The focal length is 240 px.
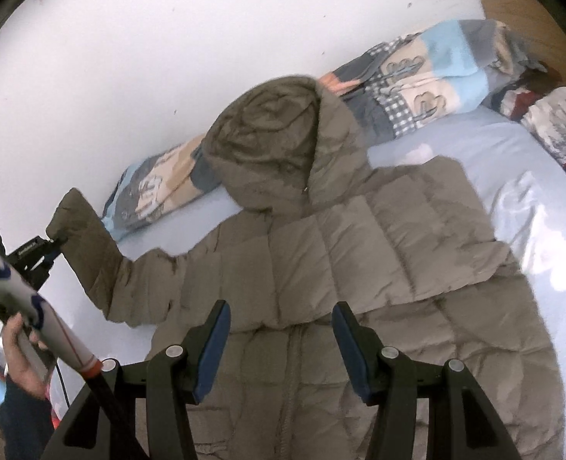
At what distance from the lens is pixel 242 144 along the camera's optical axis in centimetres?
44.6

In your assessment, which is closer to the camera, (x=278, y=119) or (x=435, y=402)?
(x=435, y=402)

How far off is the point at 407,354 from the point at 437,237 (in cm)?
12.4

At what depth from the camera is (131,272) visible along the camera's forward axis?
1.321 ft

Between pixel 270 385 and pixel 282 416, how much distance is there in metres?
0.04

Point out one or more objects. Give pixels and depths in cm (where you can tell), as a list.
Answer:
- bed [459,155]: 35.0 cm
- plain white wall [150,55]
- black cable [63,386]
- rolled patterned blanket [419,82]: 39.4 cm

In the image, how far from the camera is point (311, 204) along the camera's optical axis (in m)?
0.39

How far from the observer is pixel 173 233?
62.3cm

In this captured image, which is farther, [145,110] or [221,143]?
[145,110]

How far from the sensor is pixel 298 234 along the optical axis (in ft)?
1.04

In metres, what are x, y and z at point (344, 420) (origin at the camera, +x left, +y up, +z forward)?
(-0.052, -0.159, 0.147)

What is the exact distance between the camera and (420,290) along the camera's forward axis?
192 mm

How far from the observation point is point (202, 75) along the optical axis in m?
0.83

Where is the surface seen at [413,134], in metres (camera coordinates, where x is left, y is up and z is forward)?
(-0.295, 0.220, 0.449)

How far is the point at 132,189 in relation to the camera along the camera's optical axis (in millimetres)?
790

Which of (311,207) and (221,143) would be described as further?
(221,143)

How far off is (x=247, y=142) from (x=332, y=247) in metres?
0.29

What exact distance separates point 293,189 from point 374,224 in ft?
0.66
